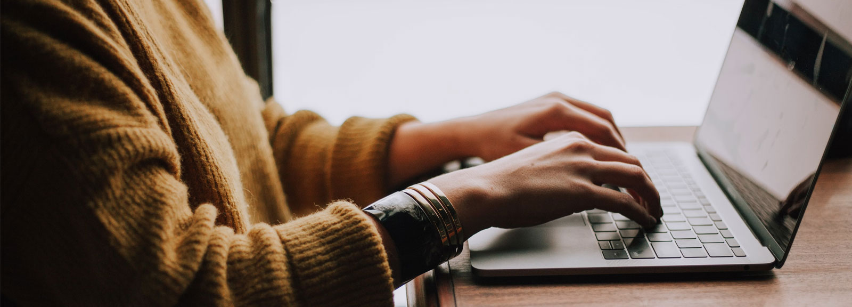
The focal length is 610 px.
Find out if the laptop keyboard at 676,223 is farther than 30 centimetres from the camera Yes
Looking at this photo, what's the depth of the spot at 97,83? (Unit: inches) 15.6 inches
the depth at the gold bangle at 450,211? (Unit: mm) 475 millimetres
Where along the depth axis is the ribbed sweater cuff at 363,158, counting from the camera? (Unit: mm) 653 millimetres
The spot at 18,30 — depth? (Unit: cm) 37.6 centimetres
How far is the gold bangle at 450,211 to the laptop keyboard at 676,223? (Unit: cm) 20.3 centimetres
